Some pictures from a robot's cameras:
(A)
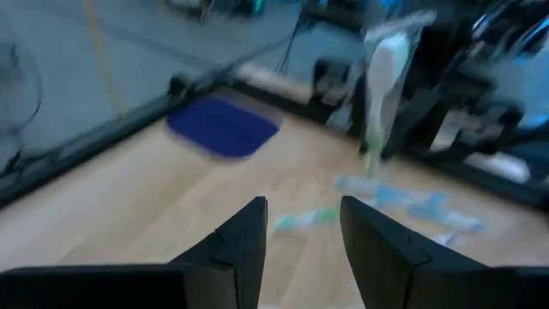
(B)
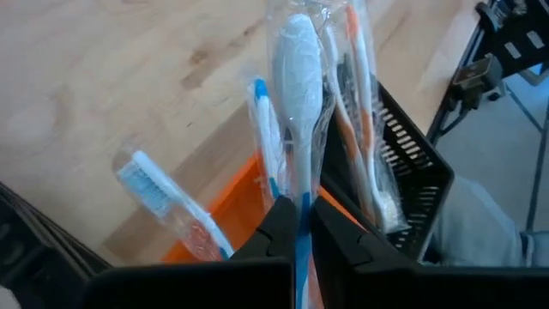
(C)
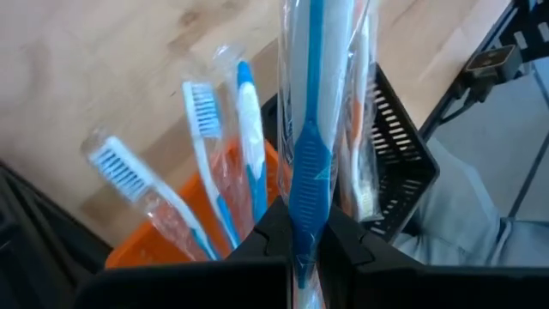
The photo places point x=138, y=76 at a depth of 200 millimetres.
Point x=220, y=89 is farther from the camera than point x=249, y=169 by 70 millimetres.
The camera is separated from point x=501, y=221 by 715 millimetres.
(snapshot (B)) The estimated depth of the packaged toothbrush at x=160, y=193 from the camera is 131 millimetres.
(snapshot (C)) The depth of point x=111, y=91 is 192 millimetres.
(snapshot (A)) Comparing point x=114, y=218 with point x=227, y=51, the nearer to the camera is point x=114, y=218.
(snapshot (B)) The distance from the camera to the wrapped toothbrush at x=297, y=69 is 94 millimetres.
